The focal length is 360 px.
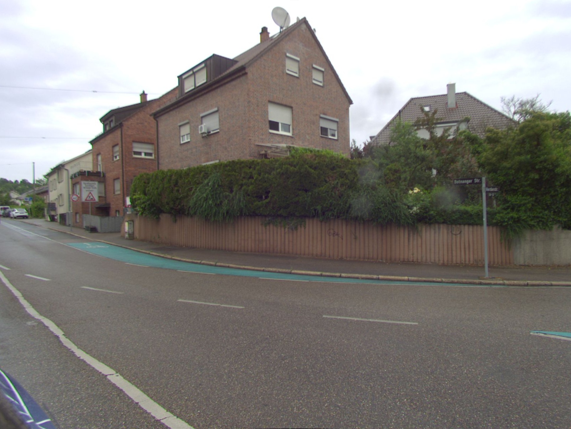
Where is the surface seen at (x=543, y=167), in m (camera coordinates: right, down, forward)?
(9.66, -1.72, 13.01)

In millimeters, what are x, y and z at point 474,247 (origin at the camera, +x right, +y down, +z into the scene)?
(7549, 1275, 13990)

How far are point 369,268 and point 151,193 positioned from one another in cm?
1243

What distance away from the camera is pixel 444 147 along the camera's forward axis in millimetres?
23905

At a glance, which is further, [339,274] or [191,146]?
[191,146]

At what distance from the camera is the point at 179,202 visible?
1737 cm

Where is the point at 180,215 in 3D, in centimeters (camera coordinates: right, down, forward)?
(-535, 5, 1829)

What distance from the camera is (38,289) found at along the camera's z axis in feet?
26.7

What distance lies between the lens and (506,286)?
951 cm

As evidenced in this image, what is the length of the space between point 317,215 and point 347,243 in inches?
64.9

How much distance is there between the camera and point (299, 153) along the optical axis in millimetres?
14630

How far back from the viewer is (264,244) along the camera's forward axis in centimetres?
1549

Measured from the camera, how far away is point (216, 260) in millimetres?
13632

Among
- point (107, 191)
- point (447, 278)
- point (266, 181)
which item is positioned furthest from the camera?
point (107, 191)

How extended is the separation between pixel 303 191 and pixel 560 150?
988 centimetres

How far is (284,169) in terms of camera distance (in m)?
14.5

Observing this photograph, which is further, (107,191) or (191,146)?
(107,191)

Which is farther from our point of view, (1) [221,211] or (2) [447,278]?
(1) [221,211]

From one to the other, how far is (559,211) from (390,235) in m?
7.10

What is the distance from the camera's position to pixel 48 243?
21468 mm

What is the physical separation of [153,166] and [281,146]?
58.3ft

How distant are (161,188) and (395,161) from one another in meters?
11.5

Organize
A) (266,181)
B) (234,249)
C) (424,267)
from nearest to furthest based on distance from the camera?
(424,267)
(266,181)
(234,249)
